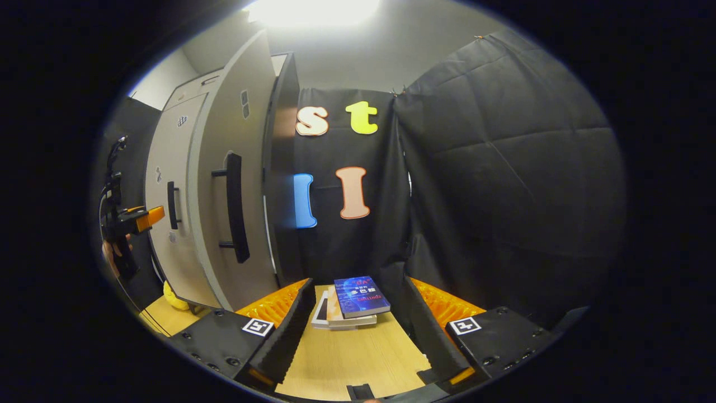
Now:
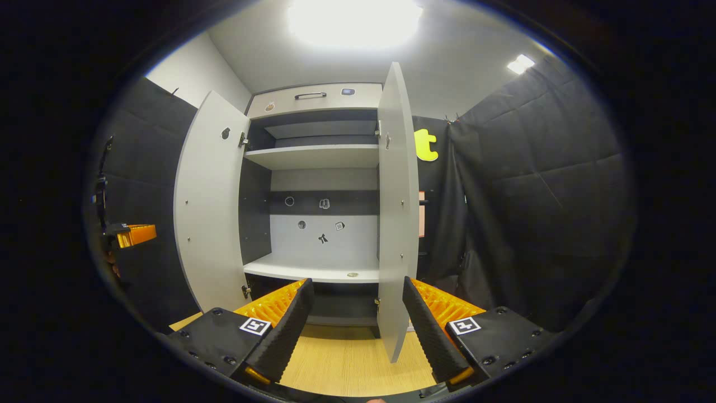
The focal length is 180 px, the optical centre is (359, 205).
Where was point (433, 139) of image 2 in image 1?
[373, 111]
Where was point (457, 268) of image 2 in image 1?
[403, 255]
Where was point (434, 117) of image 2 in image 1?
[380, 90]
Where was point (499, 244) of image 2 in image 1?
[448, 227]
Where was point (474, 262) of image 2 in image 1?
[422, 247]
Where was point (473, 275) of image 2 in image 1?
[422, 263]
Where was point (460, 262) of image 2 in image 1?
[405, 247]
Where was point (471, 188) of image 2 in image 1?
[414, 164]
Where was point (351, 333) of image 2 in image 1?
hidden
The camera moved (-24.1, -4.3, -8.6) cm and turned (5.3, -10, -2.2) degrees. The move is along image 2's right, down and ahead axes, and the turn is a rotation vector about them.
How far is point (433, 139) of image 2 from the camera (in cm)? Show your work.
Match in image 1: (373, 111)
Lens distortion: too large to triangulate
Depth by eye: about 117.1 cm
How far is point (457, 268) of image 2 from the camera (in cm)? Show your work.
Match in image 1: (403, 255)
Lens distortion: too large to triangulate
Depth by eye: about 103.1 cm
